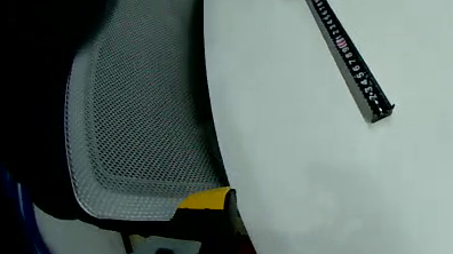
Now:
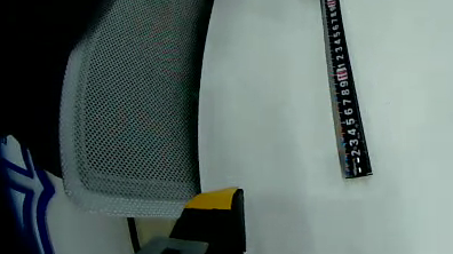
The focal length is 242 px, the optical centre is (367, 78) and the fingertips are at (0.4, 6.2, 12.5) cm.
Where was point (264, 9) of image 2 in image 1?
[255, 12]
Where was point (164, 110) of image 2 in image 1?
[172, 113]
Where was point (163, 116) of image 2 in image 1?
[172, 118]
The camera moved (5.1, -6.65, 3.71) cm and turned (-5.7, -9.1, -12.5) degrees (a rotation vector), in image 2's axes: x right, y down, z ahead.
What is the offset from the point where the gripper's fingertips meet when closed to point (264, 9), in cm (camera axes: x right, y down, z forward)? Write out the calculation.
In image 1: (255, 12)
Lens distortion: noticeable, but triangulation still works here
Without the rotation = (255, 12) rotated by (5.7, 9.1, 12.5) degrees = (314, -29)
Parallax in x = 314 - 264 = 50 px
Pixels from centre = 314 - 367 = -53 px
Depth = (focal length * move right - pixels from centre * move ahead) / parallax = (242 * 5.1 - (-53) * 3.71) / 50 = (1234.2 - (-196.63)) / 50 = 1430.83 / 50 = 28.6 cm
Right of the camera ~ -13.3 cm
Down from the camera ~ -9.0 cm
From the fingertips = (right, down, depth) - fingertips = (-13.3, -9.0, 28.6) - (0.4, 6.2, 12.5) = (-13.7, -15.2, 16.1) cm
Would the fingertips close on that exact spot? no
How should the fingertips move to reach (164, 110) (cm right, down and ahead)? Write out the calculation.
In image 1: (172, 113)
Lens distortion: too large to triangulate
Estimated depth ~ 21.3 cm
Right of the camera ~ -24.3 cm
Down from the camera ~ 3.8 cm
From the fingertips = (right, down, depth) - fingertips = (-24.3, 3.8, 21.3) - (0.4, 6.2, 12.5) = (-24.7, -2.4, 8.8) cm
Would the fingertips close on that exact spot? no
